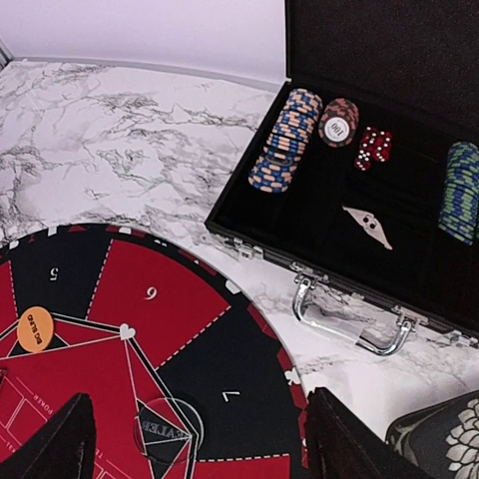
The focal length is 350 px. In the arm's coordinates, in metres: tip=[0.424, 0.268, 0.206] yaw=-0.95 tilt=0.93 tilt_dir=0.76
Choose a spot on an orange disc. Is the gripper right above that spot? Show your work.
Orange disc: pixel (35, 328)
Spot straight below the gripper: (243, 401)
Offset right in the picture ≈ -0.209 m
Offset up in the picture ≈ 0.067 m
Picture right, in the arm's axes = (cos(yaw), sin(yaw)) = (cos(-0.95), sin(-0.95)) = (0.582, -0.813)
Picture up, in the arm's axes = (-sin(yaw), cos(yaw)) = (0.813, 0.582)
Move = offset right * picture right + offset up * picture up = -0.209 * (0.582, -0.813) + 0.067 * (0.813, 0.582) = (-0.067, 0.209) m
New position = tip + move = (0.424, 0.268) + (-0.067, 0.209) = (0.357, 0.477) m
Length of the move = sqrt((-0.067)^2 + 0.209^2) = 0.219 m
Lined up (within 0.02 m)? 0.219 >= 0.02, so no
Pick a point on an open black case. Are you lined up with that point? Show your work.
Open black case: pixel (325, 269)
Spot straight below the gripper: (243, 401)
Offset right in the picture ≈ 0.074 m
Offset up in the picture ≈ 0.098 m
Picture right, in the arm's axes = (cos(yaw), sin(yaw)) = (cos(-0.95), sin(-0.95)) = (0.582, -0.813)
Picture up, in the arm's axes = (-sin(yaw), cos(yaw)) = (0.813, 0.582)
Move = offset right * picture right + offset up * picture up = 0.074 * (0.582, -0.813) + 0.098 * (0.813, 0.582) = (0.123, -0.003) m
New position = tip + move = (0.424, 0.268) + (0.123, -0.003) = (0.547, 0.265) m
Length of the move = sqrt(0.123^2 + (-0.003)^2) = 0.123 m
Lined up (within 0.02 m)? 0.123 >= 0.02, so no
